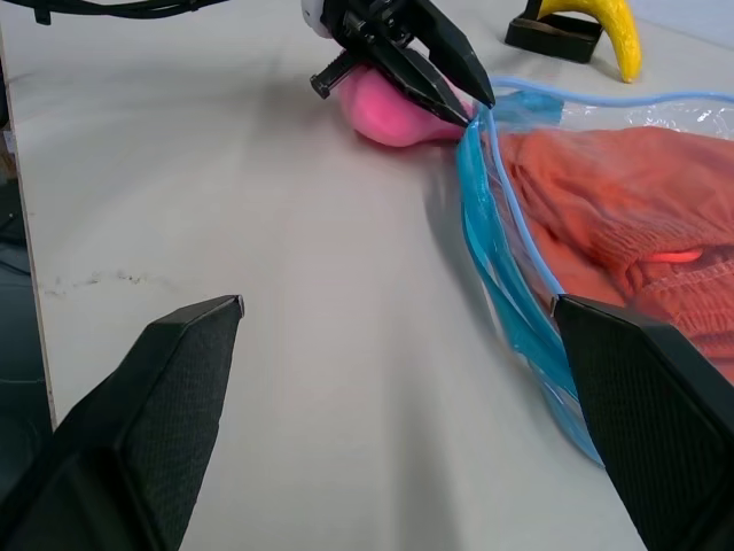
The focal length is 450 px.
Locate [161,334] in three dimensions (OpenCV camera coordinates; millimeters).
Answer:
(-32, 10, 73)

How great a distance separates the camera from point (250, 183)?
0.258m

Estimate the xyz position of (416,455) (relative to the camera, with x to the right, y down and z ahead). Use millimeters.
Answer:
(20, 64, 160)

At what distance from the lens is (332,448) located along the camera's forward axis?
15.9 cm

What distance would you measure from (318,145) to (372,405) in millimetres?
179

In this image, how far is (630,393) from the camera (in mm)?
72

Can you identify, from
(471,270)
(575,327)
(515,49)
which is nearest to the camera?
(575,327)

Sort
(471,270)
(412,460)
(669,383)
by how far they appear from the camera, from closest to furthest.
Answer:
(669,383) < (412,460) < (471,270)

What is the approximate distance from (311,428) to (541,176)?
16.8 centimetres

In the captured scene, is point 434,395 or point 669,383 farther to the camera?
point 434,395

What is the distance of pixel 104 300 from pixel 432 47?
0.698ft

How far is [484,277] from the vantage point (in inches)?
8.12

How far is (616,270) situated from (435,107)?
0.127m

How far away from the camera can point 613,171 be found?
0.236m

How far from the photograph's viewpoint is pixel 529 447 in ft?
0.546

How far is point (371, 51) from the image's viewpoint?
0.823 feet

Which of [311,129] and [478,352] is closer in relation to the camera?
[478,352]

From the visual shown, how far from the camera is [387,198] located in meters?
0.259

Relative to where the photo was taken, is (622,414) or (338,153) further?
(338,153)

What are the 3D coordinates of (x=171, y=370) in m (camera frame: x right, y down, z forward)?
(-0.028, 0.014, 0.066)

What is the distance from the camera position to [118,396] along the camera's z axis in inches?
2.36

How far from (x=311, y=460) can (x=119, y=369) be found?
0.340 ft

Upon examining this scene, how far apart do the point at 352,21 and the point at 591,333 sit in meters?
0.225
